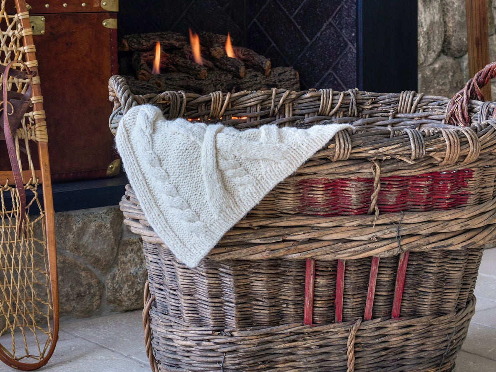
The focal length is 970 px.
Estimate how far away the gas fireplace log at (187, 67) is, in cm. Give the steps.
Endpoints: (162, 54), (207, 72)
Physical size ≈ 15.2 cm
Apparent size = √((207 - 162)² + (72 - 54)²) = 48 px
Depth = focal length · physical size / apparent size = 970 · 15.2 / 48 = 307.2 cm
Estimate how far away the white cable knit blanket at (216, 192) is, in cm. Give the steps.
Endpoints: (116, 128), (352, 127)
Physical size ≈ 40.0 cm
Apparent size = √((352 - 116)² + (128 - 127)²) = 236 px
Depth = focal length · physical size / apparent size = 970 · 40.0 / 236 = 164.4 cm
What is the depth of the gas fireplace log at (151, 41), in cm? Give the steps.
Endpoints: (122, 42), (187, 39)
Physical size ≈ 20.6 cm
Apparent size = √((187 - 122)² + (42 - 39)²) = 65 px
Depth = focal length · physical size / apparent size = 970 · 20.6 / 65 = 307.4 cm
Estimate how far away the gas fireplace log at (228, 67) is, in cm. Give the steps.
Endpoints: (215, 59), (245, 73)
Physical size ≈ 10.7 cm
Apparent size = √((245 - 215)² + (73 - 59)²) = 33 px
Depth = focal length · physical size / apparent size = 970 · 10.7 / 33 = 314.5 cm
